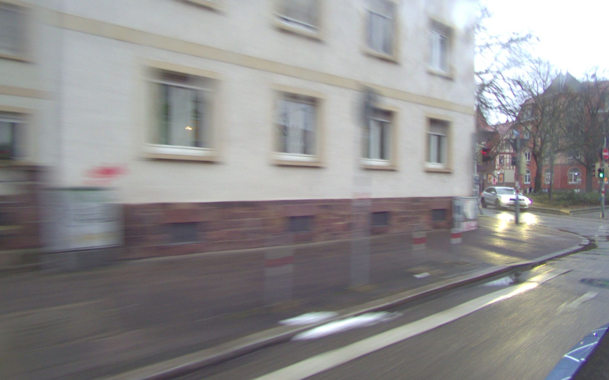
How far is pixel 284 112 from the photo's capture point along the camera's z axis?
8432mm

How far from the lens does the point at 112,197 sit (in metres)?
6.01

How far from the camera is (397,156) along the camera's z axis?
996 cm

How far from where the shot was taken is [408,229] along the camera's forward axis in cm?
1016

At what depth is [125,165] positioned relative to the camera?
20.1 ft

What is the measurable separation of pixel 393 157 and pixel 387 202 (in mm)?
1322

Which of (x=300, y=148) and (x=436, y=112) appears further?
(x=436, y=112)

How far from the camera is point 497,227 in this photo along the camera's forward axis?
1217 centimetres

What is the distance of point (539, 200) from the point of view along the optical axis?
26.9 m

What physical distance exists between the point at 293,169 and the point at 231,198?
5.52 feet

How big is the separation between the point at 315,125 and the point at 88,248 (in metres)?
5.45

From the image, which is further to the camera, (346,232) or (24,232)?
(346,232)

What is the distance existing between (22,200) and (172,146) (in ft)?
8.25

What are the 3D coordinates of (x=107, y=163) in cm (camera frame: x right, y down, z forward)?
(-345, -44, 595)

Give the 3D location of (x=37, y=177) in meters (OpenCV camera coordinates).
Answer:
(-4.25, -0.19, 5.38)

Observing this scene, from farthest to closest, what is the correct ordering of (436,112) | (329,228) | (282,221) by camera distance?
(436,112) → (329,228) → (282,221)

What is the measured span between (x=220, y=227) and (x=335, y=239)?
3005mm

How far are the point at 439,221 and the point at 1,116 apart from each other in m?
13.5

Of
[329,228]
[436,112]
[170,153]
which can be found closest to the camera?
[170,153]

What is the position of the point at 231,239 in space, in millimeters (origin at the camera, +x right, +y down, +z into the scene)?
(-1525, 1000, 7102)

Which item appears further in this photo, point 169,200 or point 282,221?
point 282,221

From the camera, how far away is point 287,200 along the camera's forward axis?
7885mm

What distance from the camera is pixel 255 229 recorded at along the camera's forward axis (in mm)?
7466
